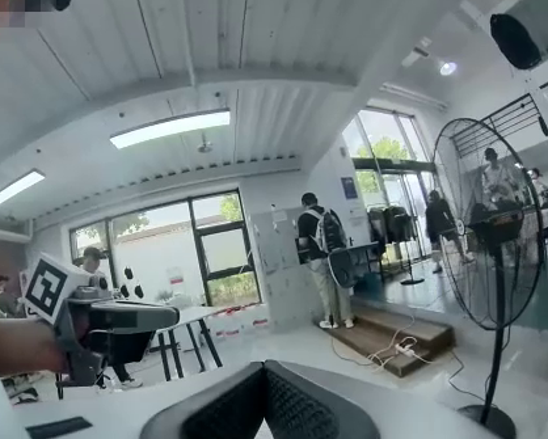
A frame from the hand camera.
Of the point at (251, 151) and the point at (230, 193), nearest the camera position is the point at (251, 151).
Relative to the camera, the point at (207, 228) sits at a depth of 3.6 m.
Between the point at (227, 165) and the point at (327, 241), the object deeper in the scene is the point at (227, 165).
Seen from the camera, the point at (171, 105) lies at a depth of 1.9 m.
